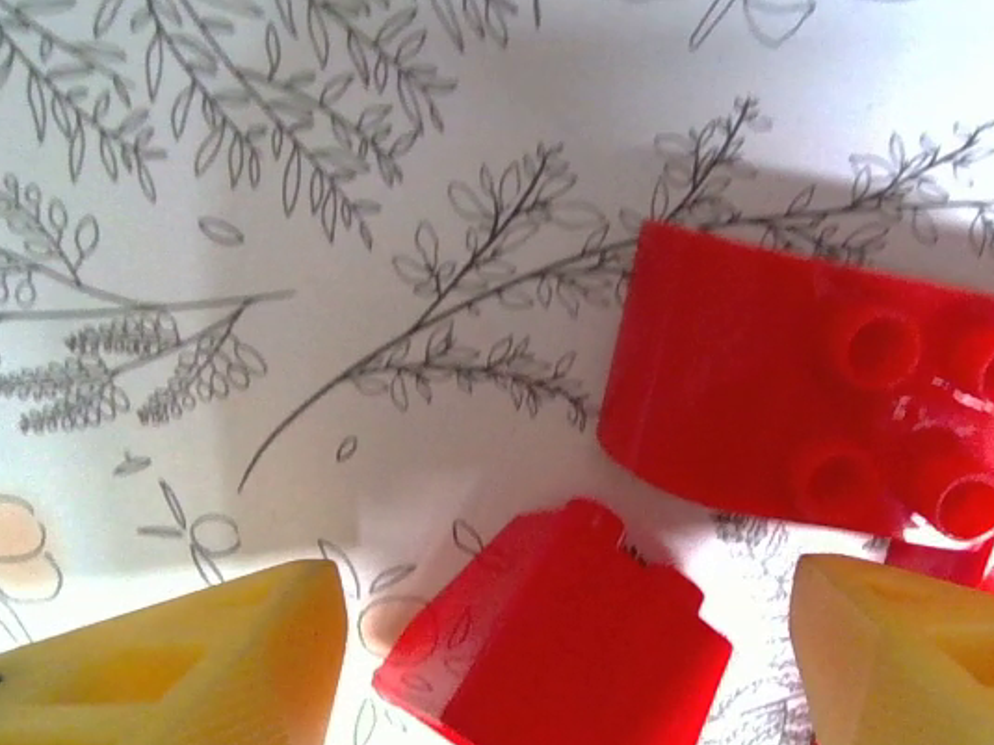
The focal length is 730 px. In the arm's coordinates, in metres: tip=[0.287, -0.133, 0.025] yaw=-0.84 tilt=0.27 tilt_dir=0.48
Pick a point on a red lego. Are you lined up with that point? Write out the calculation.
Red lego: pixel (563, 653)
Where the gripper would land: (567, 572)
Error right in the image ≈ -0.002 m
Error up in the image ≈ -0.009 m
Image right, in the arm's axes = (cos(yaw), sin(yaw)) = (cos(-0.84), sin(-0.84)) = (0.667, -0.745)
Image up, in the arm's axes = (-sin(yaw), cos(yaw)) = (0.745, 0.667)
Move = error right · image right + error up · image up = -0.002 · (0.667, -0.745) + (-0.009) · (0.745, 0.667) = (-0.008, -0.005) m
New position = tip + move = (0.287, -0.133) + (-0.008, -0.005) = (0.279, -0.138) m
Distance to move = √((-0.008)² + (-0.005)²) = 0.009 m
Lined up (within 0.02 m)? 0.009 < 0.02, so yes
